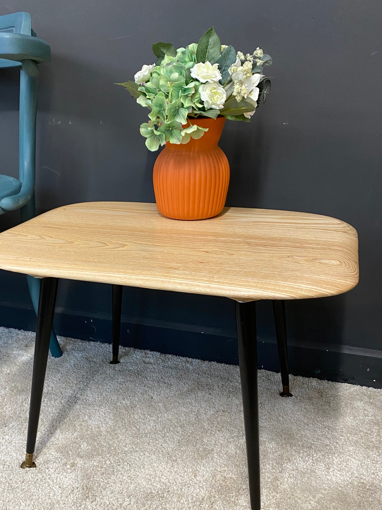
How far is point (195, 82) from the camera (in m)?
0.791
